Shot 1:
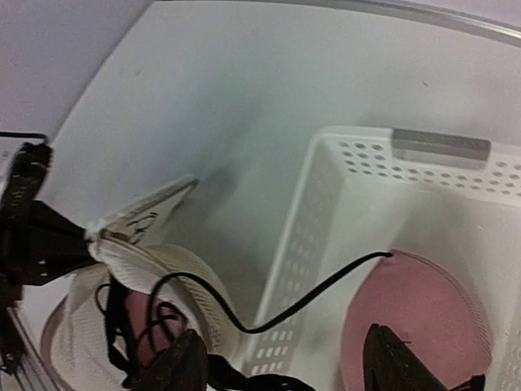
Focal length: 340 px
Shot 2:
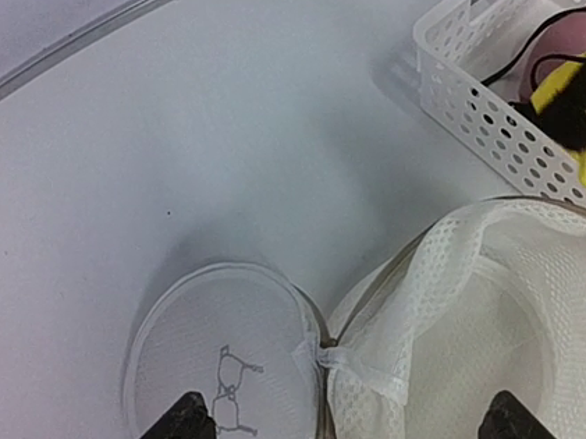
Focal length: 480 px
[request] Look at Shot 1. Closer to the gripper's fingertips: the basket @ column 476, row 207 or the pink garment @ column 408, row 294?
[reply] the pink garment
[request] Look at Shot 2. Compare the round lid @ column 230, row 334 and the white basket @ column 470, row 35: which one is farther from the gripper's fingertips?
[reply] the white basket
